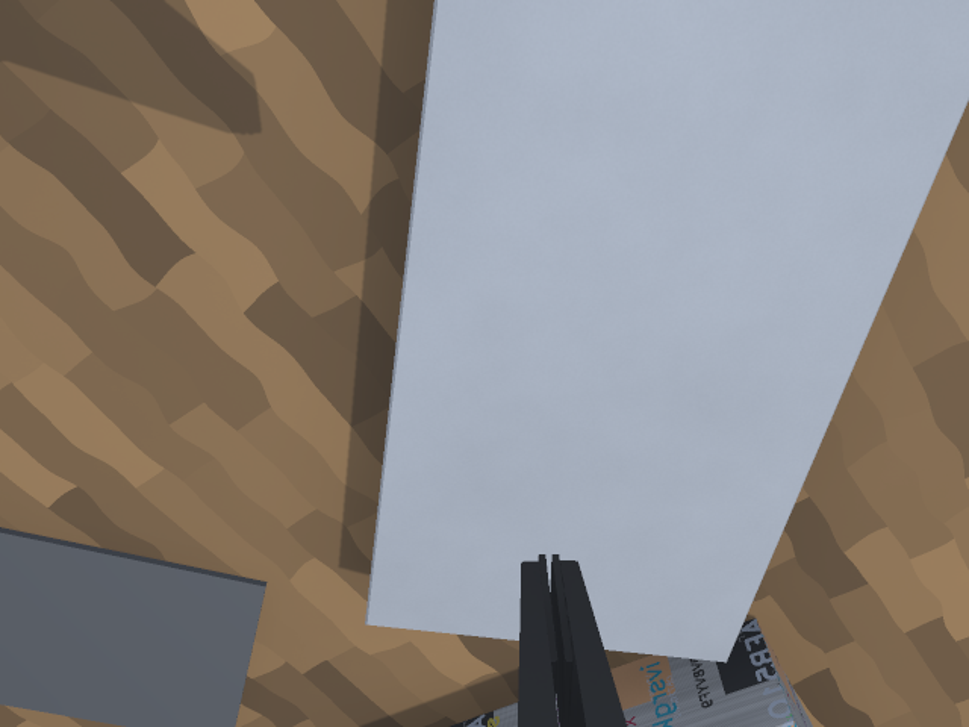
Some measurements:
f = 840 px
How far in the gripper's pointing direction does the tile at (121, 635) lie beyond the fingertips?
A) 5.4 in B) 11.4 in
A
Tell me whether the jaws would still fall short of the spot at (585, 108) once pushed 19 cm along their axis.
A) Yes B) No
B
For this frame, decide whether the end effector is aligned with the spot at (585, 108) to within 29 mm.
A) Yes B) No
B
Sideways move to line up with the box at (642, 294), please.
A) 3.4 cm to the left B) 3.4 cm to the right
B
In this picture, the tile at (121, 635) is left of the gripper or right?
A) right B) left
B
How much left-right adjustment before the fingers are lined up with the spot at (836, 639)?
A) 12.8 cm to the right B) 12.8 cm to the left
A
